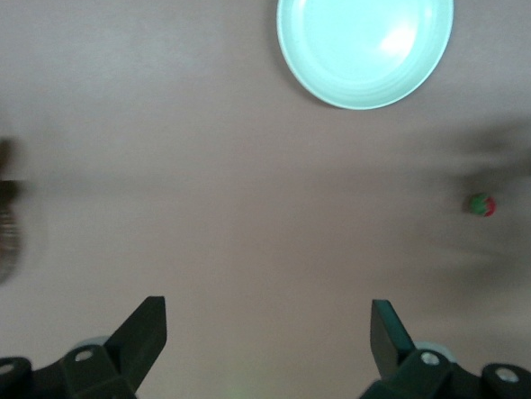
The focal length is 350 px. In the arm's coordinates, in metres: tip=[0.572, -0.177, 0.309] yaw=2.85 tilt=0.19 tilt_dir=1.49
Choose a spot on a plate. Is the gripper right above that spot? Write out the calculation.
Plate: pixel (364, 34)
Where the gripper would land: (273, 169)
Gap right in the image ≈ 0.114 m
Gap up in the image ≈ 0.165 m
Image right, in the arm's axes = (cos(yaw), sin(yaw)) = (cos(2.85), sin(2.85)) = (-0.958, 0.287)
Image up, in the arm's axes = (-sin(yaw), cos(yaw)) = (-0.287, -0.958)
Move = gap right · image right + gap up · image up = 0.114 · (-0.958, 0.287) + 0.165 · (-0.287, -0.958) = (-0.157, -0.125) m
Goal = tip + move = (0.572, -0.177) + (-0.157, -0.125) = (0.415, -0.302) m
Length of the move = √((-0.157)² + (-0.125)²) = 0.201 m
Lined up (within 0.02 m)? 0.201 ≥ 0.02, so no
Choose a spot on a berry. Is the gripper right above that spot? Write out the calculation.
Berry: pixel (481, 204)
Where the gripper would land: (273, 169)
Gap right in the image ≈ 0.288 m
Gap up in the image ≈ -0.054 m
Image right, in the arm's axes = (cos(yaw), sin(yaw)) = (cos(2.85), sin(2.85)) = (-0.958, 0.287)
Image up, in the arm's axes = (-sin(yaw), cos(yaw)) = (-0.287, -0.958)
Move = gap right · image right + gap up · image up = 0.288 · (-0.958, 0.287) + (-0.054) · (-0.287, -0.958) = (-0.260, 0.134) m
Goal = tip + move = (0.572, -0.177) + (-0.260, 0.134) = (0.312, -0.043) m
Length of the move = √((-0.260)² + 0.134²) = 0.292 m
Lined up (within 0.02 m)? 0.292 ≥ 0.02, so no
